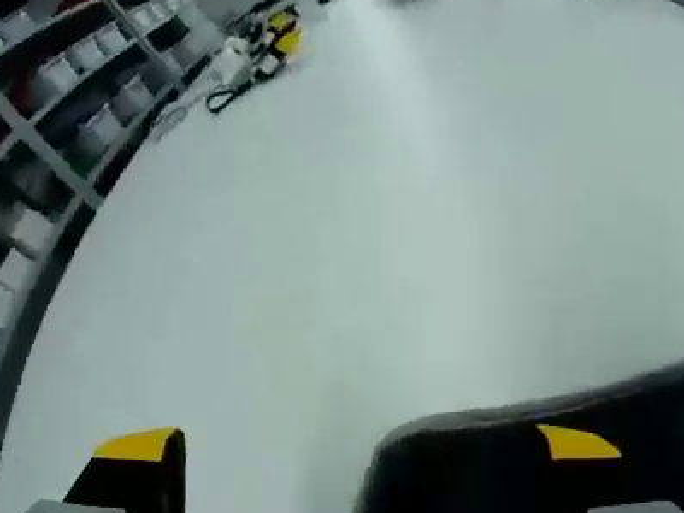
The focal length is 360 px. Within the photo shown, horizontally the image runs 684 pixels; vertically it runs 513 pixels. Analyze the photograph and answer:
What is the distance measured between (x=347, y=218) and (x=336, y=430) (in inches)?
5.68

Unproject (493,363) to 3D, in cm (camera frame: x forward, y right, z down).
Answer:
(14.7, 6.8, 4.7)

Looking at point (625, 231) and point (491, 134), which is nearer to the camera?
point (625, 231)

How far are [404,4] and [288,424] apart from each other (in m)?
0.711

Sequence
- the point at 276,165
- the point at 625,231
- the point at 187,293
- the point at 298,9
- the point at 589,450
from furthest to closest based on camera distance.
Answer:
the point at 298,9
the point at 276,165
the point at 187,293
the point at 625,231
the point at 589,450

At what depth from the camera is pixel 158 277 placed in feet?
1.150

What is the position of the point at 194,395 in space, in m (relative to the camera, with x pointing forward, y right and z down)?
(0.223, -0.103, 0.095)

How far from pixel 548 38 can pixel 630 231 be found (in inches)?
10.47

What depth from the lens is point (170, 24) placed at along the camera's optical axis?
317.7 centimetres

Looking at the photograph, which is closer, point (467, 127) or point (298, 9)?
point (467, 127)

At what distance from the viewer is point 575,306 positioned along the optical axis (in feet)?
0.464

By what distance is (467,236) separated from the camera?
196 millimetres

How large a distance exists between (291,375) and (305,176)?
7.24 inches

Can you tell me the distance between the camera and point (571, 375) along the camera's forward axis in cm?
12.6

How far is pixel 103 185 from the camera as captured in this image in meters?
2.253

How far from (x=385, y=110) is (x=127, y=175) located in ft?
2.446

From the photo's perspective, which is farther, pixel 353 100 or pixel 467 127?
pixel 353 100

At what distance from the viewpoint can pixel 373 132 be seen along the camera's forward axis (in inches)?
12.18

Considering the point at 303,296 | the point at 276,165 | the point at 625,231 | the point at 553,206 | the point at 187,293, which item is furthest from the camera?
the point at 276,165

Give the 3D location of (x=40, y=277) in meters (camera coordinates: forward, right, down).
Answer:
(1.756, -1.972, 0.108)

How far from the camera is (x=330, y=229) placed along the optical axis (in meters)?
0.256

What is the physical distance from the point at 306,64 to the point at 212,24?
4.254m

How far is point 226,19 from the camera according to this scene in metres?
4.128
